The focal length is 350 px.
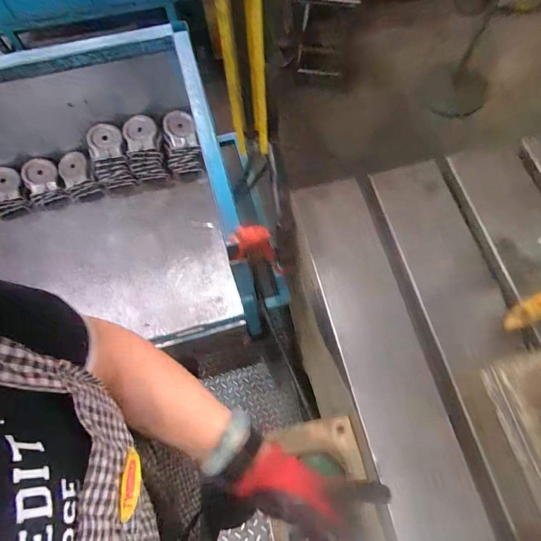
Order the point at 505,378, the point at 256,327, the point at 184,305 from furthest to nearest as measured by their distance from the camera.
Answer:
the point at 256,327, the point at 184,305, the point at 505,378

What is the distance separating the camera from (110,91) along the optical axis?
2.901 feet

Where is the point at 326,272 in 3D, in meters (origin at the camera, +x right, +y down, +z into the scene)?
(0.094, 0.003, 0.589)

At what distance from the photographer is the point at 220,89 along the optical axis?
1.05 metres

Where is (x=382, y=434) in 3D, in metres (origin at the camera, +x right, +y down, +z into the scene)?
(0.171, 0.251, 0.539)

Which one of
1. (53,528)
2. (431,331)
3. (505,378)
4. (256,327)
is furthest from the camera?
(256,327)

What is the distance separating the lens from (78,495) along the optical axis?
0.737ft

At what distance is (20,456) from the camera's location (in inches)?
7.99

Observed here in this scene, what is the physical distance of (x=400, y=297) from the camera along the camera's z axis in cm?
56.0

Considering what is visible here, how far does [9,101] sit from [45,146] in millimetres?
134

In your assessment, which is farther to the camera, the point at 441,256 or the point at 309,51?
the point at 309,51

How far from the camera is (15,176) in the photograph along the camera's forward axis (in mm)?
1036

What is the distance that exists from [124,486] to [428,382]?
438mm

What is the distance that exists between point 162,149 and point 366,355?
0.79 m

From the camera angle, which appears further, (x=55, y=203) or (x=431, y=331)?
(x=55, y=203)

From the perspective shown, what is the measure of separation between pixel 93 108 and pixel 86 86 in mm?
71

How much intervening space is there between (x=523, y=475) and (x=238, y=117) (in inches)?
24.33

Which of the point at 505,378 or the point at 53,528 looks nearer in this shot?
the point at 53,528

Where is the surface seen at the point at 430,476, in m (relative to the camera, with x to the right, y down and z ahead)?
(0.222, 0.285, 0.490)

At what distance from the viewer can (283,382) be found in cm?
124.1

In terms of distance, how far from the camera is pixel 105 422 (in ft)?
0.92

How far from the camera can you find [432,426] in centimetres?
51.6
